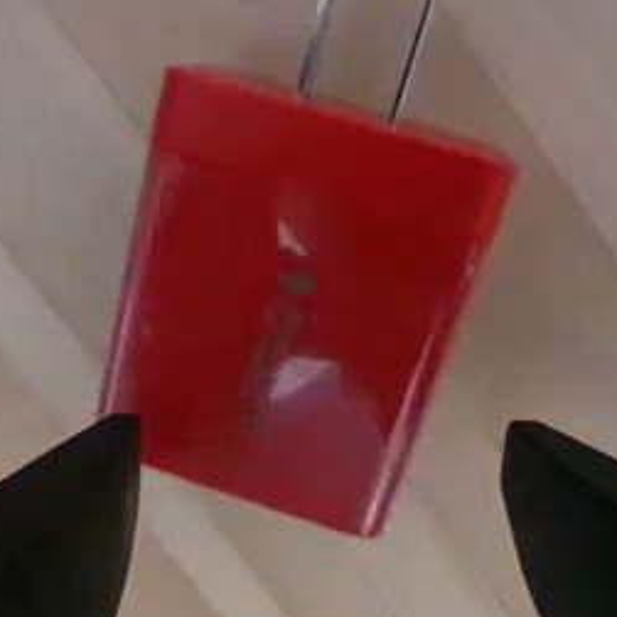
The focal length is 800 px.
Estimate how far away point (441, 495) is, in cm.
13.7
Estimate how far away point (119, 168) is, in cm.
13.3
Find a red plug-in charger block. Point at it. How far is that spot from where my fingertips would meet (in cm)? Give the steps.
Where the fingertips would meet: at (319, 452), depth: about 11.0 cm
Red plug-in charger block: at (318, 220), depth: about 10.1 cm
Ahead = object depth - fingertip depth = 10.1 - 11.0 = -0.9 cm
Right of the fingertips: about -0.1 cm
Down from the fingertips: about -3.1 cm
Distance = sqrt(ahead^2 + right^2 + down^2) = sqrt((-0.9)^2 + (-0.1)^2 + (-3.1)^2) = 3.2 cm
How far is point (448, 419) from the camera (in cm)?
13.3
